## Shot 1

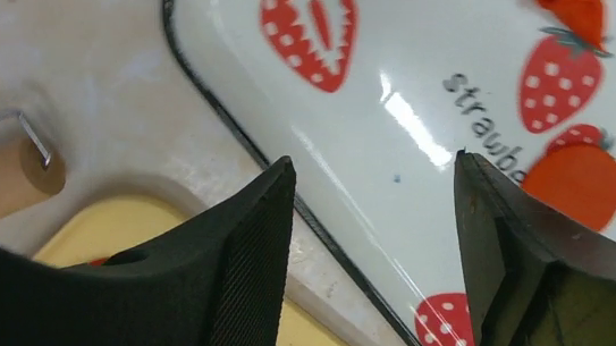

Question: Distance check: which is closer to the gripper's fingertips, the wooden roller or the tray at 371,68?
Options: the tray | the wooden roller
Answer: the tray

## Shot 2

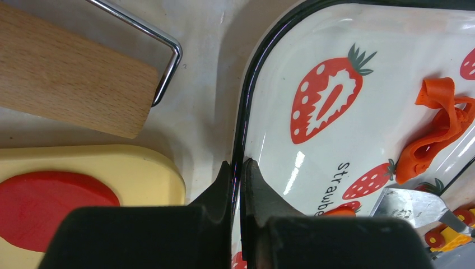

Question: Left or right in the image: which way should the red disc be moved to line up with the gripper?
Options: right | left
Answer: right

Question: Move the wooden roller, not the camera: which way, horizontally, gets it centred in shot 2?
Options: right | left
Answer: right

